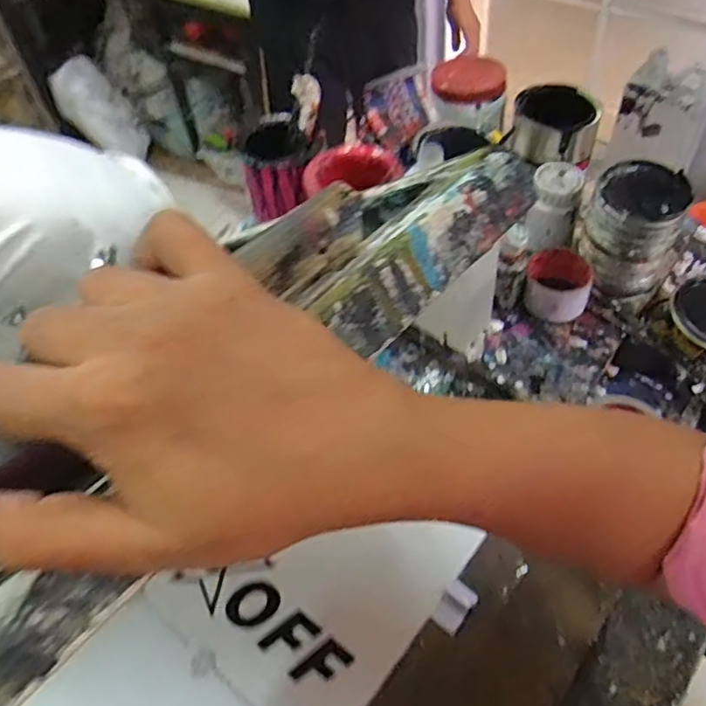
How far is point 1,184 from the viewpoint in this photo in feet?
2.686

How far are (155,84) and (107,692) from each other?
232.5 cm

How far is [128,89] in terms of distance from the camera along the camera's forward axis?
2454 millimetres

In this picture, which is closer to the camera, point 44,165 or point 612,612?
point 612,612

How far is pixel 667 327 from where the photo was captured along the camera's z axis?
2.186 ft

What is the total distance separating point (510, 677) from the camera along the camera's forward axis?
493mm

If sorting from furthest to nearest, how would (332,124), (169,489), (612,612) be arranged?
(332,124)
(612,612)
(169,489)

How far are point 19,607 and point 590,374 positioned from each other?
0.589 metres

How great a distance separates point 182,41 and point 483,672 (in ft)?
5.933

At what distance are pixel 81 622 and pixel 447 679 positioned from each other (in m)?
0.382

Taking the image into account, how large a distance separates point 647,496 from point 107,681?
0.465 meters

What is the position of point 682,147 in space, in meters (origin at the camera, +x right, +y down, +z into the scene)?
(0.377, -0.234, 0.642)

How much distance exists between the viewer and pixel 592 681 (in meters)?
0.483

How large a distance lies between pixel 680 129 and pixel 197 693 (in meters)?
0.738

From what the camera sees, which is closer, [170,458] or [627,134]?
[170,458]

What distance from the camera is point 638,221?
0.623 m

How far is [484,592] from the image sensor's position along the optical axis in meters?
0.532

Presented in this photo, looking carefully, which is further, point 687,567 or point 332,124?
point 332,124

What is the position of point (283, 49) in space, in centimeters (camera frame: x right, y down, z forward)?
(-14.3, -66.5, 135.4)

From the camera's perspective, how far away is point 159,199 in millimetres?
977

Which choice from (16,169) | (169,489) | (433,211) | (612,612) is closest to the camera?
(169,489)

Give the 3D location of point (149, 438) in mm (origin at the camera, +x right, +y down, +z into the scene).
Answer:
(-59, 26, 191)

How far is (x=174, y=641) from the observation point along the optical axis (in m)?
0.541
